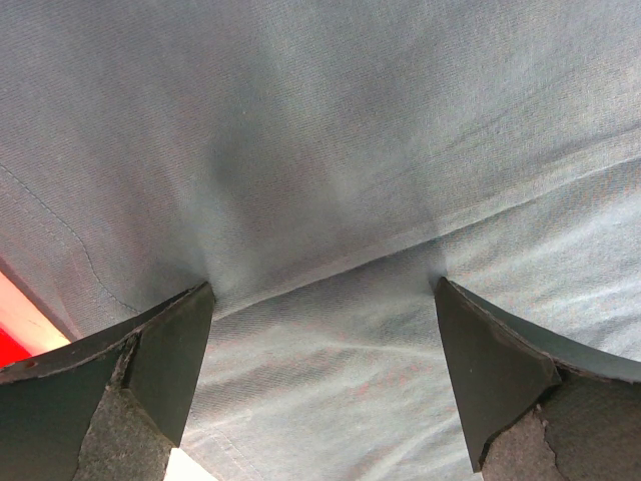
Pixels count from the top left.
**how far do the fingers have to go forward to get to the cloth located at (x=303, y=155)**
2.2 cm

